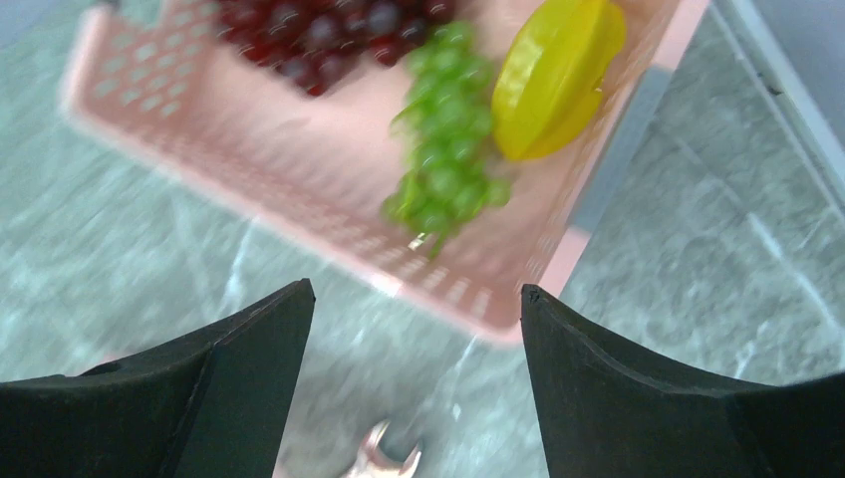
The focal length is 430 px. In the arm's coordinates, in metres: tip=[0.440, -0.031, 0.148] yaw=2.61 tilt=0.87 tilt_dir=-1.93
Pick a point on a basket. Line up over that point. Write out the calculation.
Basket: pixel (299, 149)
Where the gripper would land: (466, 261)
Gap right in the image: about -0.119 m
Gap up in the image: about 0.078 m
Image right, in the arm's axes = (cos(yaw), sin(yaw)) = (cos(2.61), sin(2.61)) = (-0.862, 0.507)
Image up, in the arm's axes = (-sin(yaw), cos(yaw)) = (-0.507, -0.862)
Move = gap right * image right + gap up * image up = -0.119 * (-0.862, 0.507) + 0.078 * (-0.507, -0.862) = (0.063, -0.128) m
Goal = tip + move = (0.440, -0.031) + (0.063, -0.128) = (0.503, -0.159) m
Length of the move = sqrt(0.063^2 + (-0.128)^2) = 0.143 m
Lined up before the move (within 0.02 m)? 0.143 >= 0.02, so no
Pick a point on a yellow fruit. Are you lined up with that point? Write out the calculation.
Yellow fruit: pixel (558, 75)
Where the gripper would land: (466, 261)
Gap right in the image: about 0.055 m
Gap up in the image: about 0.102 m
Image right, in the arm's axes = (cos(yaw), sin(yaw)) = (cos(2.61), sin(2.61)) = (-0.862, 0.507)
Image up, in the arm's axes = (-sin(yaw), cos(yaw)) = (-0.507, -0.862)
Move = gap right * image right + gap up * image up = 0.055 * (-0.862, 0.507) + 0.102 * (-0.507, -0.862) = (-0.099, -0.060) m
Goal = tip + move = (0.440, -0.031) + (-0.099, -0.060) = (0.341, -0.091) m
Length of the move = sqrt((-0.099)^2 + (-0.060)^2) = 0.116 m
Lined up (within 0.02 m)? 0.116 >= 0.02, so no
